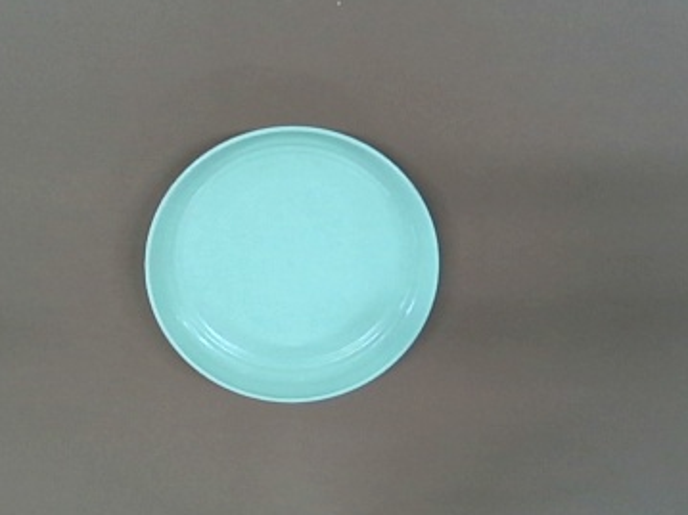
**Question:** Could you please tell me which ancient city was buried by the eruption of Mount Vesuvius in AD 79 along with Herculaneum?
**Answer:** Pompeii

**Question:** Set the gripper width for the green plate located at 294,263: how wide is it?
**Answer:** The green plate located at 294,263: about 19.9 centimeters.

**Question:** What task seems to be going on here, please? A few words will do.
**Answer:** No clear task under way

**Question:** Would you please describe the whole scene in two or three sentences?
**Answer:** A single pale mint-green plate rests on a plain brownish-grey surface. It appears empty, with a raised rim and a few shiny reflections near its lower edge. Nothing else of note is in view.

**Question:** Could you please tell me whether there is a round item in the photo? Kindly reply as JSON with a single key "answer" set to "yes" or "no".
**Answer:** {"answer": "yes"}

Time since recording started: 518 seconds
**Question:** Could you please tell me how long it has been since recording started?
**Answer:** 518 seconds

